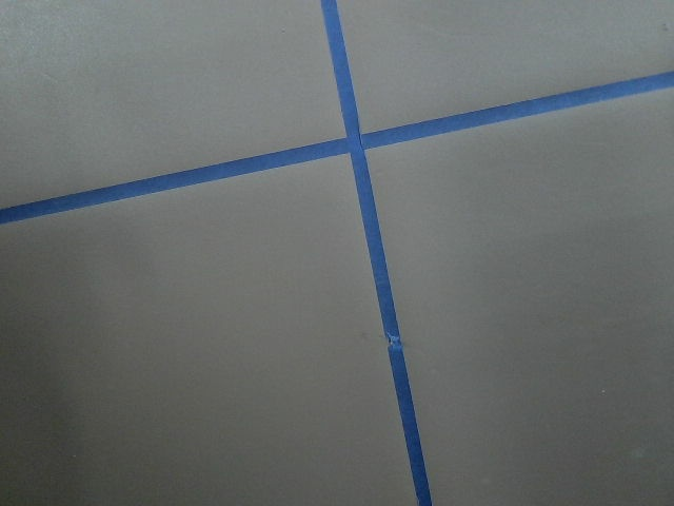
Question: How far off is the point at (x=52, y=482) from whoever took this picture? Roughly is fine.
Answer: about 35 centimetres

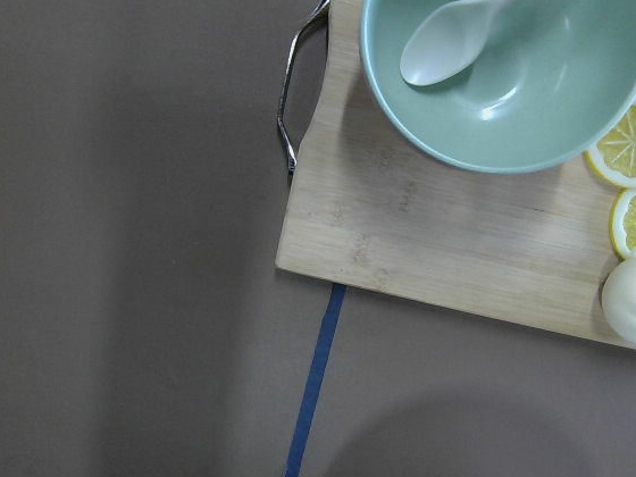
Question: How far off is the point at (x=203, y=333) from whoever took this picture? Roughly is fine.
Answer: about 35 centimetres

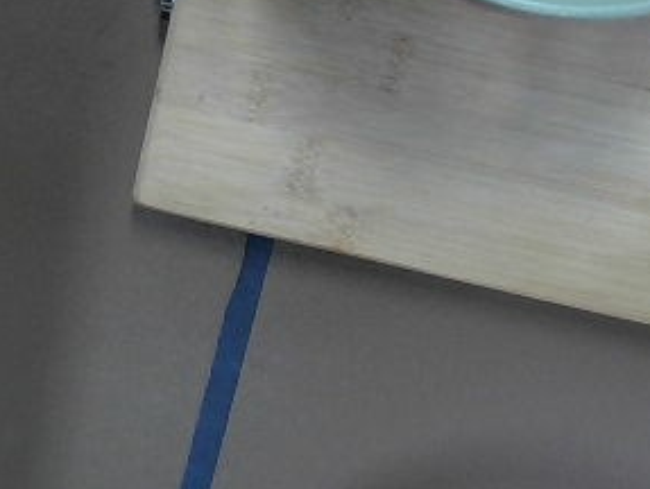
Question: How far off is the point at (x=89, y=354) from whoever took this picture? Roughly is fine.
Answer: about 34 centimetres

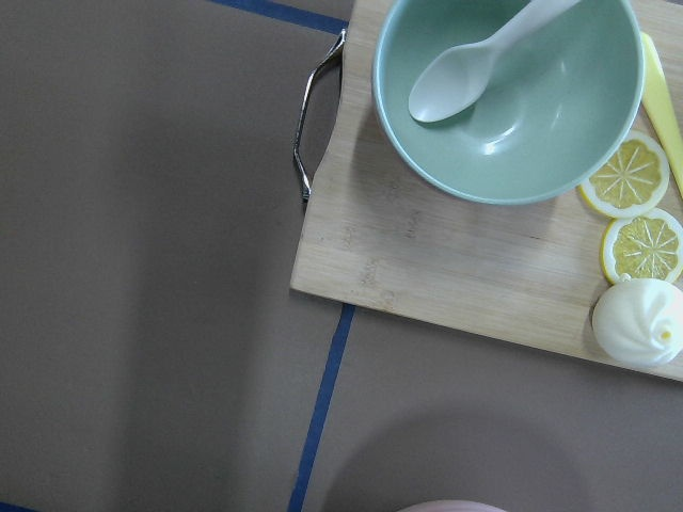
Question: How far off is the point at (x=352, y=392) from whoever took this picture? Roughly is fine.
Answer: about 35 centimetres

